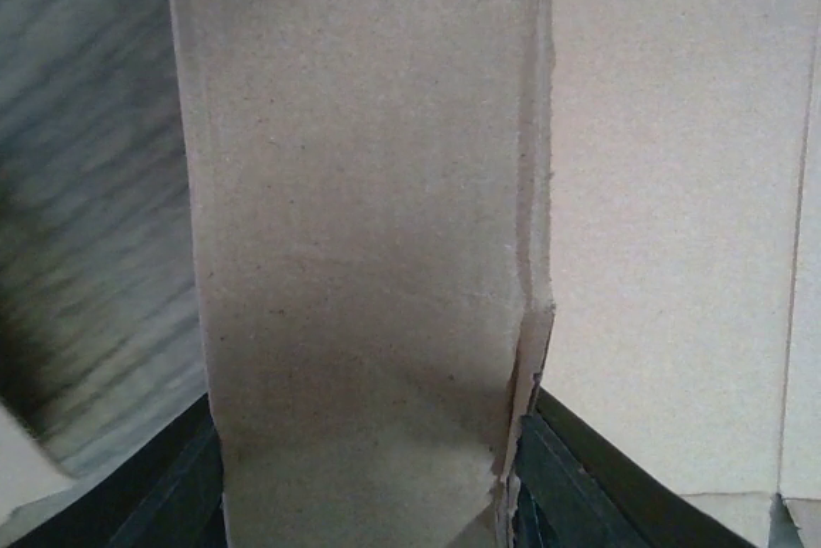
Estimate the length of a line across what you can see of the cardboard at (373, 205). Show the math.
True size ≈ 4.6 cm
Edges: (191, 207), (547, 204)
Size in pixels = √((547 − 191)² + (207 − 204)²) = 356 px
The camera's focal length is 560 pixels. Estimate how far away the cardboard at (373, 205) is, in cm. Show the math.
Depth = focal length × true size / size in pixels = 560 × 4.6 / 356 = 7.2 cm
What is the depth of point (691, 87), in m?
0.170
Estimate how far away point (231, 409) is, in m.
0.074
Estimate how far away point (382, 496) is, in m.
0.080
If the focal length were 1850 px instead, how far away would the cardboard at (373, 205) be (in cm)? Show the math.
Depth = focal length × true size / size in pixels = 1850 × 4.6 / 356 = 23.9 cm
